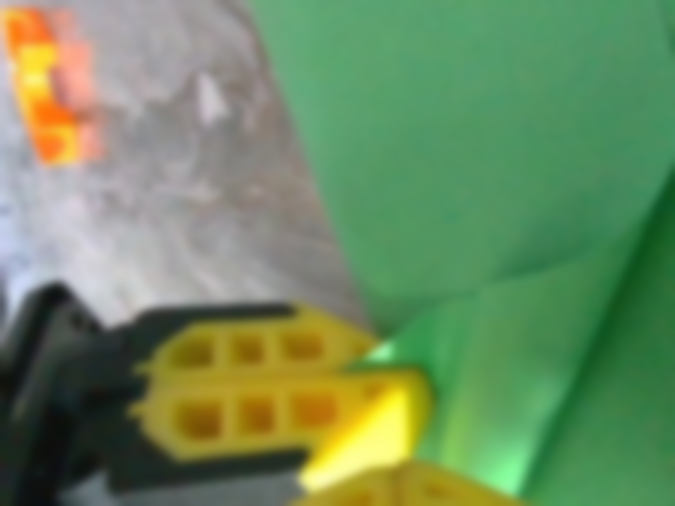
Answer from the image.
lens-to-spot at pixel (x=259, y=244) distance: 0.202 meters
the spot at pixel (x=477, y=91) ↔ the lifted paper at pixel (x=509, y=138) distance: 0.011 meters
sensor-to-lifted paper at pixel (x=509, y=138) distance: 0.105 meters
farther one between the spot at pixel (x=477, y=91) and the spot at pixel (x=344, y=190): The spot at pixel (x=344, y=190)
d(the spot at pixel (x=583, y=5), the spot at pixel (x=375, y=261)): 0.079 meters
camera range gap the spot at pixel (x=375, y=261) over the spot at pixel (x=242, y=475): 0.038 meters
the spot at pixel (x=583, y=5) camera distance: 0.087 meters
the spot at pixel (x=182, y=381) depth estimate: 0.131 meters
